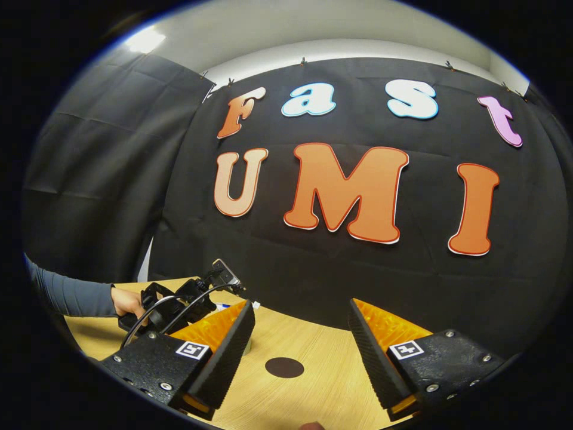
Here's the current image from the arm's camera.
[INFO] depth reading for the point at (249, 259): 0.67 m
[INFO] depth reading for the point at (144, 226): 0.80 m
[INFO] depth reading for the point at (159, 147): 0.79 m
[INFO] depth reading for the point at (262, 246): 0.65 m
